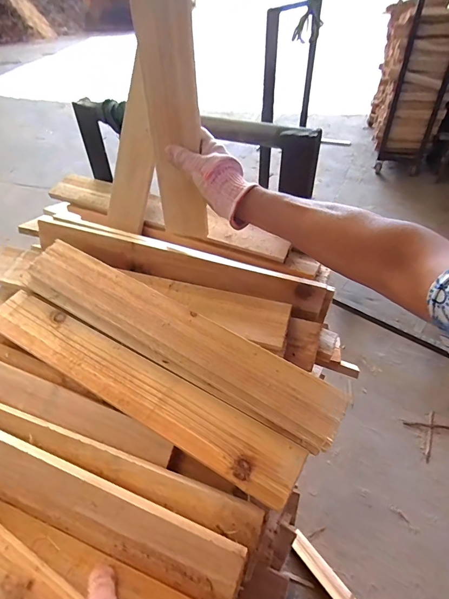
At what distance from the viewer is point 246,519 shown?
38.4 centimetres

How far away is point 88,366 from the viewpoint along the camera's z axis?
0.484 m

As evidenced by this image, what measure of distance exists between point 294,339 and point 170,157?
31.6cm

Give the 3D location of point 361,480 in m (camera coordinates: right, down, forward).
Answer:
(0.632, 0.835, 1.639)

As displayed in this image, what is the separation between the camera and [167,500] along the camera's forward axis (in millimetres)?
407

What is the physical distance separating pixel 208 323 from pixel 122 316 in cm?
12.2

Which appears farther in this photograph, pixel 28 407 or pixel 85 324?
pixel 85 324

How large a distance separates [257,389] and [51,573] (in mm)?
294

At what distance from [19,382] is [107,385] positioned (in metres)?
0.132

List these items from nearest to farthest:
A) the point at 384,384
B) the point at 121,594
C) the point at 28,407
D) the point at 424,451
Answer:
the point at 121,594, the point at 28,407, the point at 424,451, the point at 384,384

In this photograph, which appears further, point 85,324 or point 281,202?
point 85,324

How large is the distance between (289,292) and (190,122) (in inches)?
11.09

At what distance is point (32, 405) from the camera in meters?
0.477

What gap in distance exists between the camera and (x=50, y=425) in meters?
0.462

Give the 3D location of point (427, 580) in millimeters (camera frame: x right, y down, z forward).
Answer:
(788, 1090, 1377)

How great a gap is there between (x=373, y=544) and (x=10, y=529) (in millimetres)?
1567

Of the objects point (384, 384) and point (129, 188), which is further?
point (384, 384)

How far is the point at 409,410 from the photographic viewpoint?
1.846m

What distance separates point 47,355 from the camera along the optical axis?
1.631ft

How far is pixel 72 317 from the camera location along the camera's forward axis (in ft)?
1.754

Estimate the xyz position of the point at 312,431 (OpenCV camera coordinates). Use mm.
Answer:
(100, 150, 404)

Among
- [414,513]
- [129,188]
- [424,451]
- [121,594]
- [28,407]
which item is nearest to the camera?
[121,594]

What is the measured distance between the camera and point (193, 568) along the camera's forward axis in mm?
380
